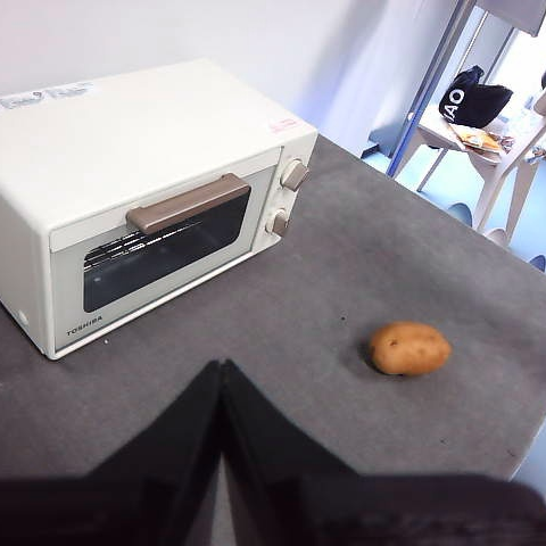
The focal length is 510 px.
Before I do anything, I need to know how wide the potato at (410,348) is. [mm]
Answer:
Approximately 64 mm.
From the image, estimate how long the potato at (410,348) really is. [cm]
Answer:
Approximately 9.3 cm.
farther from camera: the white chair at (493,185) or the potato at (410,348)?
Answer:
The white chair.
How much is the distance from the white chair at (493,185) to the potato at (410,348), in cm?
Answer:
Approximately 147.3 cm.
